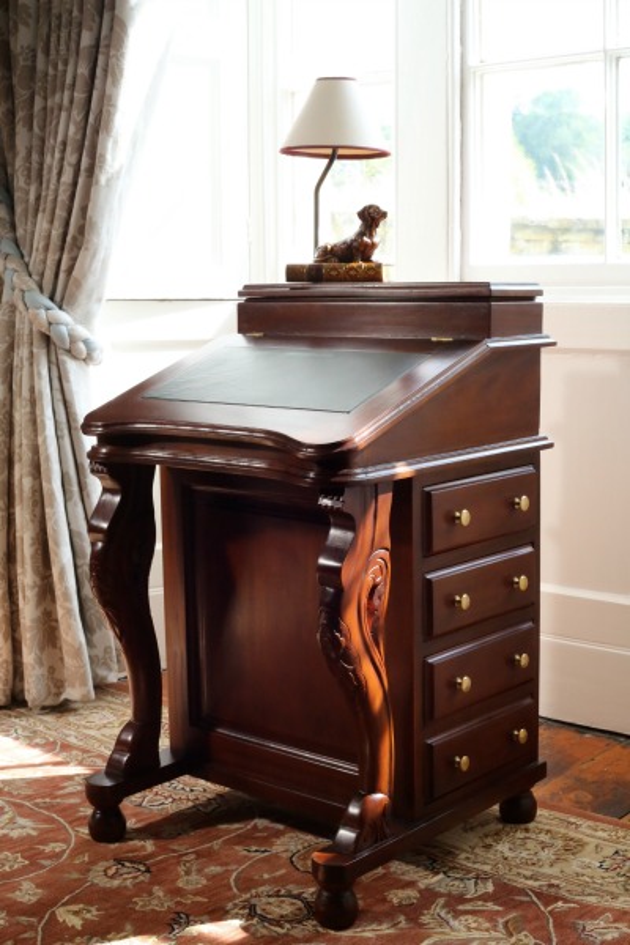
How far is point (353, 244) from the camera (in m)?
3.215
